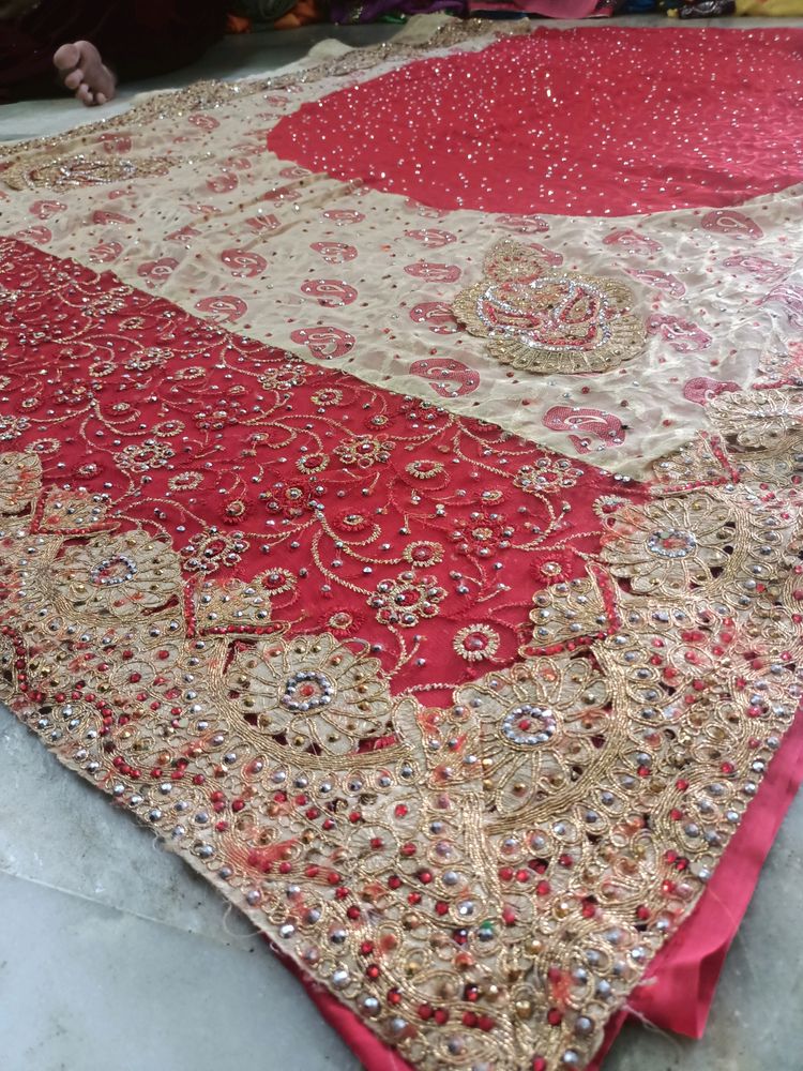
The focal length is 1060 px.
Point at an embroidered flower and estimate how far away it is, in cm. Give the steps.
Pixel: (312, 693)
Opposite edges: (228, 674), (391, 714)
Apparent size = √((391 - 228)² + (714 - 674)²) = 168 px
Physical size ≈ 9.2 cm
Distance = focal length × physical size / apparent size = 1060 × 9.2 / 168 = 58.0 cm
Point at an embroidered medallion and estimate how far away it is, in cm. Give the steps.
Pixel: (549, 314)
Opposite edges: (464, 290), (644, 344)
Apparent size = √((644 - 464)² + (344 - 290)²) = 188 px
Physical size ≈ 14.8 cm
Distance = focal length × physical size / apparent size = 1060 × 14.8 / 188 = 83.4 cm
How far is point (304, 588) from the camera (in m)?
0.640
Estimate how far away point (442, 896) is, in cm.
50.2
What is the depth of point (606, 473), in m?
0.689
